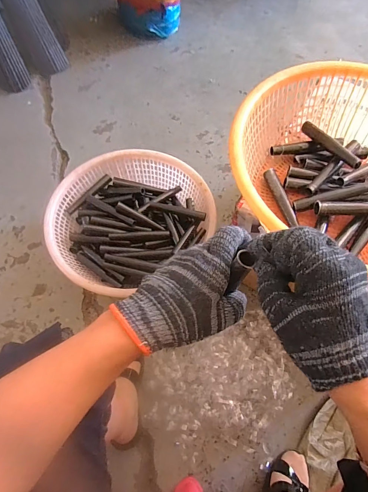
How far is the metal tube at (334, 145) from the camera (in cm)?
54.0
